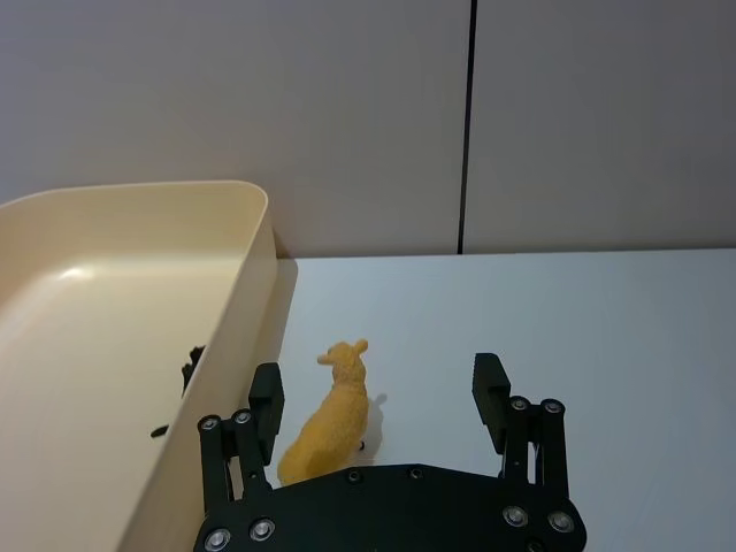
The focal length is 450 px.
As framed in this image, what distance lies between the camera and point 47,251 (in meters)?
0.410

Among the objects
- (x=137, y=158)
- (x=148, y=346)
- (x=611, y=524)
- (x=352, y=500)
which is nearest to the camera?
(x=352, y=500)

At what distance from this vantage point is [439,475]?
11.4 cm

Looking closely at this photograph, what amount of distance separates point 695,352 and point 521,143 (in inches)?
7.95

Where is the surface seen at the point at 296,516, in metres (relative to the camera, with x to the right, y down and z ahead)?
(-0.016, 0.056, 0.105)

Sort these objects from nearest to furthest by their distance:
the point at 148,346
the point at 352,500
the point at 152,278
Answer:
the point at 352,500
the point at 148,346
the point at 152,278

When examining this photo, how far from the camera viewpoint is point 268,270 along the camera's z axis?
1.207ft

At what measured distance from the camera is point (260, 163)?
38.8 cm

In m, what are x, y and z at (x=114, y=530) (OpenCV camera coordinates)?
(-0.144, 0.146, 0.257)

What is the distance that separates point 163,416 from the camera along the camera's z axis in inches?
12.11

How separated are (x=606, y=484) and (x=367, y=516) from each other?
0.212 m

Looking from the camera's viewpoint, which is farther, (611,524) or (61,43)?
(61,43)

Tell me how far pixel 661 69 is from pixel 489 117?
0.408 feet

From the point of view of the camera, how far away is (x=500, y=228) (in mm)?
420

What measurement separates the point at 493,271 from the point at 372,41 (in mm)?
215

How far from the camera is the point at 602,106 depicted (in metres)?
0.345

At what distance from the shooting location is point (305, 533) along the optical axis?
10.1 cm

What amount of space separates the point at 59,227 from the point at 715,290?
569 mm

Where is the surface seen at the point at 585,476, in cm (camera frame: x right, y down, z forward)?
(12.6, 11.5, 25.8)

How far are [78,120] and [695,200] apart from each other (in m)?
0.526

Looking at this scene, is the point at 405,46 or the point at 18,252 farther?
the point at 18,252

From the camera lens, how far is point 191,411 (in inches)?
8.55
